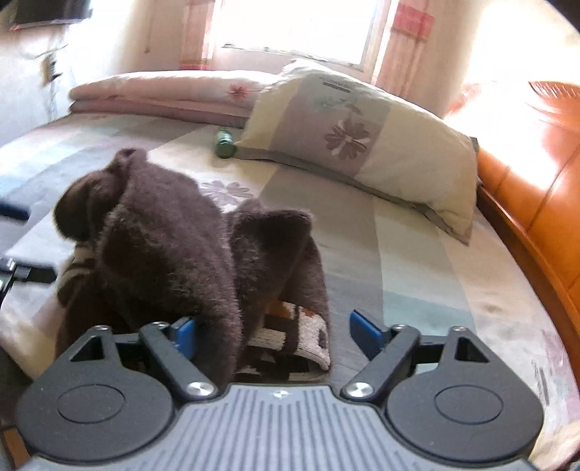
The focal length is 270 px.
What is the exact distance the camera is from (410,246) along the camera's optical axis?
498mm

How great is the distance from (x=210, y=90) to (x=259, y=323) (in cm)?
88.7

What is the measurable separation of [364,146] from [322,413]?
2.170ft

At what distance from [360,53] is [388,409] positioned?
8.240ft

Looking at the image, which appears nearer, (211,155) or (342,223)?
(342,223)

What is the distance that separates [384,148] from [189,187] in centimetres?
54.0

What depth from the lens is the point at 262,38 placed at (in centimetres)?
191.2

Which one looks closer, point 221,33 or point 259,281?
point 259,281

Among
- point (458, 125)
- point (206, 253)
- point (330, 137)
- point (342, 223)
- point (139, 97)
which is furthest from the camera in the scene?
point (458, 125)

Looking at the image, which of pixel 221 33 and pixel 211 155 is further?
pixel 221 33

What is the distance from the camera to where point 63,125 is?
0.801 m

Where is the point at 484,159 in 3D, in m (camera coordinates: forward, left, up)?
(0.910, -0.882, 0.389)

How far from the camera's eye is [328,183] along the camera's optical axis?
0.647m

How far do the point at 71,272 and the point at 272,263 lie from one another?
248mm

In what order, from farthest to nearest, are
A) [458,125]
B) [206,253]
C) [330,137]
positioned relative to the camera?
[458,125], [330,137], [206,253]

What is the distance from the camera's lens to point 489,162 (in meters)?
0.867

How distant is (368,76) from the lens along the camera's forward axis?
1.789 metres

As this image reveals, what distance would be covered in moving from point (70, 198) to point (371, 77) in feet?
7.376

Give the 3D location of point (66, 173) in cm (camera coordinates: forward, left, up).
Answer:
(47.6, 50.9, 17.6)

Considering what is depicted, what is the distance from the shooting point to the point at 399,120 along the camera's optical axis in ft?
1.987

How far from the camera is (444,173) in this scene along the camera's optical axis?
1.953 ft

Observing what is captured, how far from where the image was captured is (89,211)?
0.648 feet

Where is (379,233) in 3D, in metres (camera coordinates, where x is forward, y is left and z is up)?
(0.511, -0.190, 0.030)
